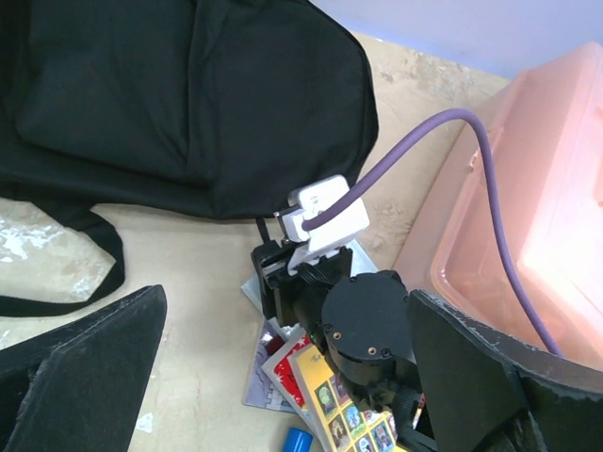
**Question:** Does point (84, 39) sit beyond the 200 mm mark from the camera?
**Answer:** yep

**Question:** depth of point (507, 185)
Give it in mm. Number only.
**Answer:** 469

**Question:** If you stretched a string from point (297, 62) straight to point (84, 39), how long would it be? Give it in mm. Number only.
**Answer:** 240

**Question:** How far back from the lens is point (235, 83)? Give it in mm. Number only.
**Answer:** 475

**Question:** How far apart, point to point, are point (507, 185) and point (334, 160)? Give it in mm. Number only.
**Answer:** 203

